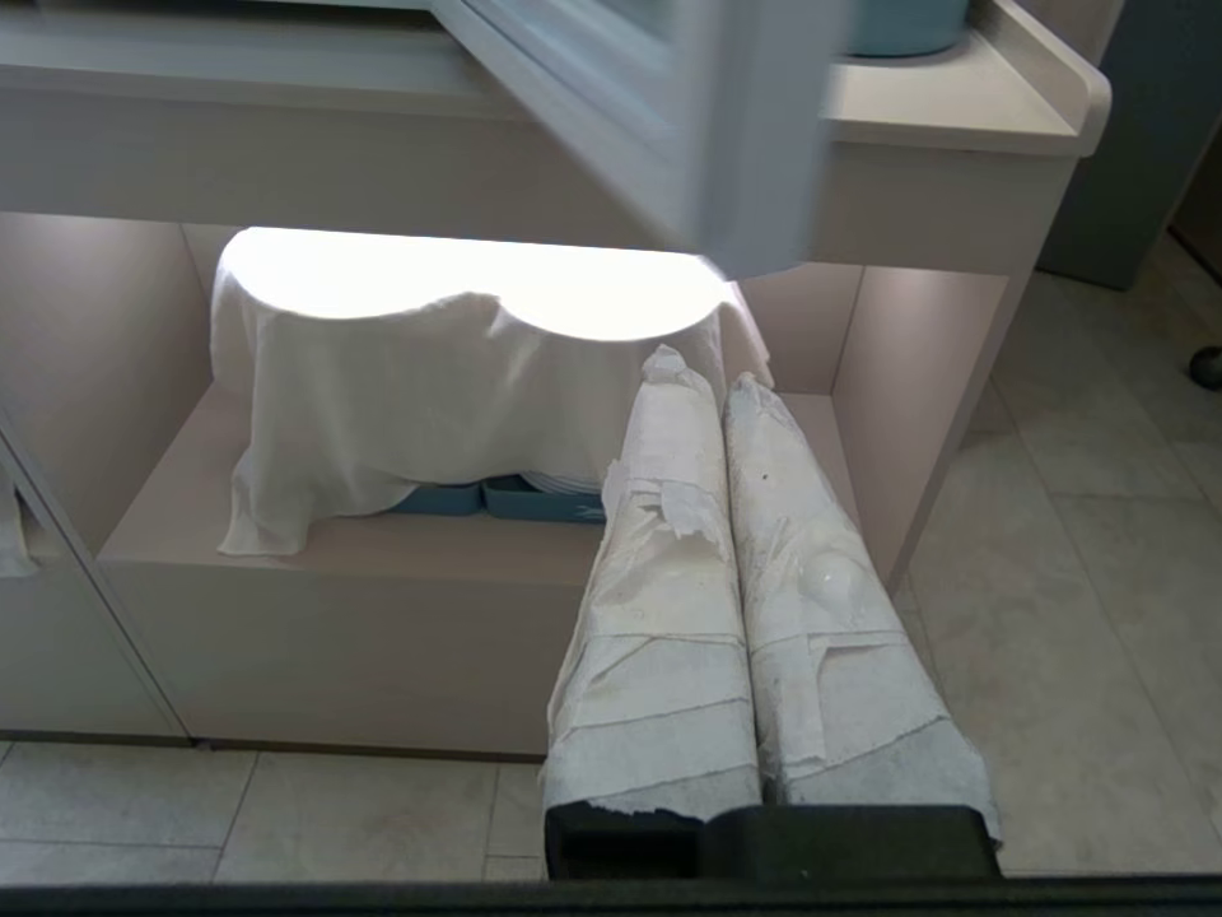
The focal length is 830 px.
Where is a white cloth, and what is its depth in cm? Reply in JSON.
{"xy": [432, 358], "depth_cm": 80.0}
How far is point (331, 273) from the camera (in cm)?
81.4
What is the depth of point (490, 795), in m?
1.119
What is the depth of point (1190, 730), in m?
1.259
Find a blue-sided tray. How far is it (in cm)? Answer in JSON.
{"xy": [437, 498], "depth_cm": 91.2}
